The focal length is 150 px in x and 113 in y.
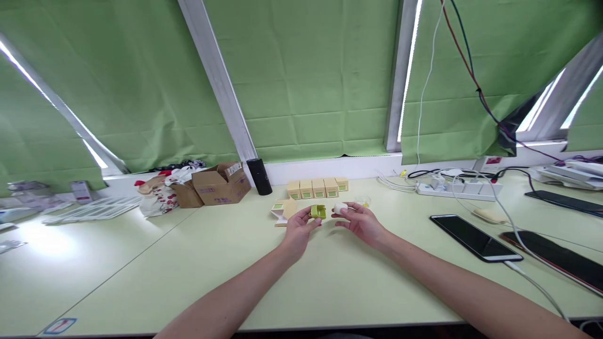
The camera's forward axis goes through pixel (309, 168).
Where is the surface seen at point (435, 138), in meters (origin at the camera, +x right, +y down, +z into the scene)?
(0.619, -0.194, 0.741)

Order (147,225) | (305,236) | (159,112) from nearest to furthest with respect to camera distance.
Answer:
(305,236), (147,225), (159,112)

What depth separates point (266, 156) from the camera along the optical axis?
0.838m

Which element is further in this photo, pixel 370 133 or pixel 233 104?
pixel 370 133

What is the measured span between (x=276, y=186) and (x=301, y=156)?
0.253 meters

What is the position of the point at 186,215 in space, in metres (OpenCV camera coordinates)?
(-0.505, 0.258, 0.616)

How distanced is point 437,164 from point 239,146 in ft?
3.389

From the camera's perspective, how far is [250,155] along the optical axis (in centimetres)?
78.8

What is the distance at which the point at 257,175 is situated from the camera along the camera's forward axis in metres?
0.661

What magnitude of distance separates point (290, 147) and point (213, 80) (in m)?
0.483

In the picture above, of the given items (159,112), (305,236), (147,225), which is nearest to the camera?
(305,236)

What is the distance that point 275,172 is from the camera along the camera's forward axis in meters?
0.796

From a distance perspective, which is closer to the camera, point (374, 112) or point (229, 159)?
point (374, 112)

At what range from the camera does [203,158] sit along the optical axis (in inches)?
34.33

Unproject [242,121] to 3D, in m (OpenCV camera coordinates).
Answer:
(-0.319, -0.294, 0.712)

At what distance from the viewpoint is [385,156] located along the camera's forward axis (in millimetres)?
793

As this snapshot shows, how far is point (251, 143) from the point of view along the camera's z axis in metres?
0.776

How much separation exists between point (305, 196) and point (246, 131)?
503 mm

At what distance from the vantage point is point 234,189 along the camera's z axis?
0.635m

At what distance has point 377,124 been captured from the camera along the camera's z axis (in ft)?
2.517

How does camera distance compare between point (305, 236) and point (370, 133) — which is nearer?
point (305, 236)

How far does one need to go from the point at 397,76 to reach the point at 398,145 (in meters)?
0.396

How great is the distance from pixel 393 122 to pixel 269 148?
655 millimetres
